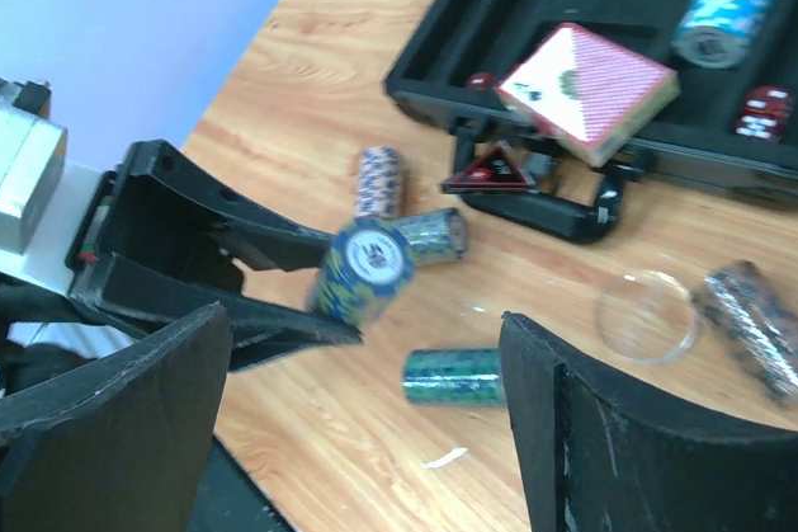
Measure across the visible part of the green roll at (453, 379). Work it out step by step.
Physical size ≈ 3.5 cm
Endpoints: (453, 349), (453, 405)
Size in the image = 405 − 349 = 56 px
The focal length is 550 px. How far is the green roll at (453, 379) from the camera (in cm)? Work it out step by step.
Distance from the camera = focal length × physical size / size in the image = 550 × 3.5 / 56 = 34.4 cm
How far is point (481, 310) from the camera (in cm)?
39.7
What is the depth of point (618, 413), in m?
0.07
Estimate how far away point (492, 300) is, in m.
0.40
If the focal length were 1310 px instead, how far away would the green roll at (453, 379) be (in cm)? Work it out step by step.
Distance from the camera = focal length × physical size / size in the image = 1310 × 3.5 / 56 = 81.9 cm
